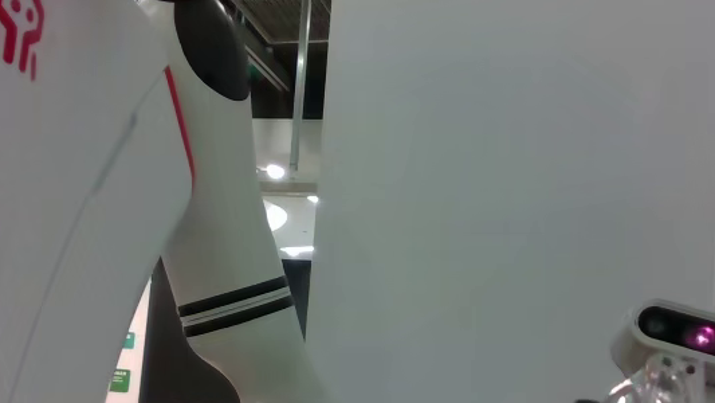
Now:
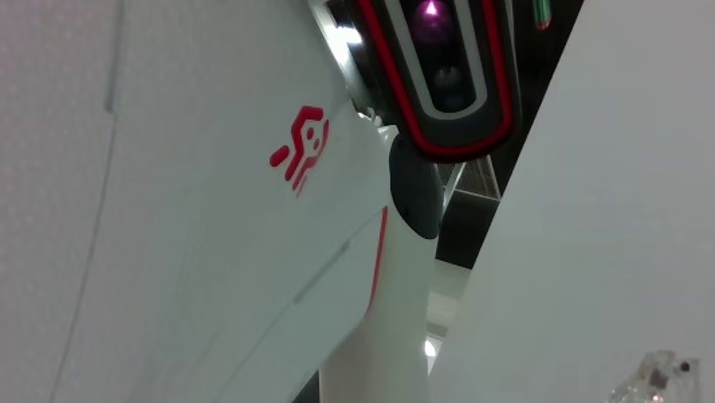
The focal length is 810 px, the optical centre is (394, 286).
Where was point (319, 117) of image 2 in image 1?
out of view
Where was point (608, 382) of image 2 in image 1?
[480, 188]
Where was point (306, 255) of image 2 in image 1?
[82, 142]
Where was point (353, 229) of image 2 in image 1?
[133, 102]
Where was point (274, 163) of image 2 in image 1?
out of view
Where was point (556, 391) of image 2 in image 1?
[435, 213]
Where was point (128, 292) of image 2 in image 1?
out of view
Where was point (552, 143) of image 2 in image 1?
out of view
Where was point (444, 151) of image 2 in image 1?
out of view
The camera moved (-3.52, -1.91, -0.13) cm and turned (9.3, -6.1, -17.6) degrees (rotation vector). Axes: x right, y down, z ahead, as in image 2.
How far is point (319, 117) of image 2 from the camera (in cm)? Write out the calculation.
In image 1: out of view, so can't triangulate
Depth ≈ 28.1 cm
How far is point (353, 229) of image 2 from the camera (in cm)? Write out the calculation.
In image 1: (133, 102)
Lens distortion: small
With the camera's turn undone = (133, 102) rotated by (-9.3, 6.1, 17.6) degrees = (274, 184)
Disparity in x = 274 - 353 = -79 px
Pixels from centre = 274 - 394 = -120 px
Depth = (focal length · move right - pixels from centre · move ahead) / disparity = (810 · (-3.52) - (-120) · (-0.13)) / (-79) = (-2851.2 - 15.6) / (-79) = -2866.8 / (-79) = 36.3 cm
